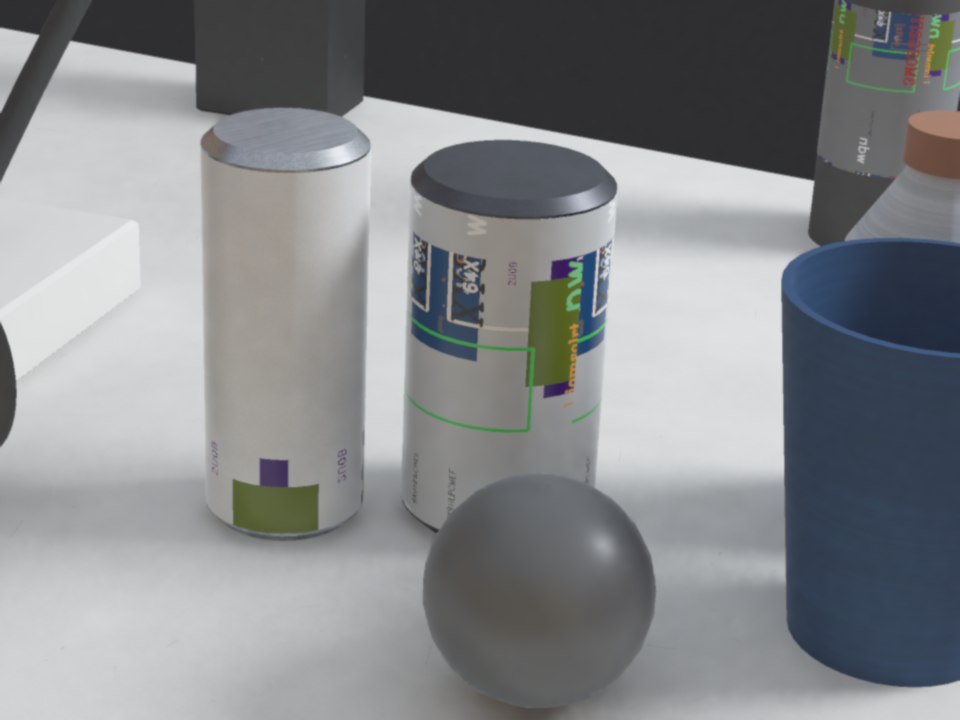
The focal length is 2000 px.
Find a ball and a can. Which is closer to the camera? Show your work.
Ball: at (539, 590), depth ≈ 53.8 cm
Can: at (285, 320), depth ≈ 62.1 cm
Comparison: 53.8 < 62.1
Closer to the camera: ball
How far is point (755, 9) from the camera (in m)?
1.337
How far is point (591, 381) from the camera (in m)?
0.647
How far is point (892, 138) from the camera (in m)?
0.890
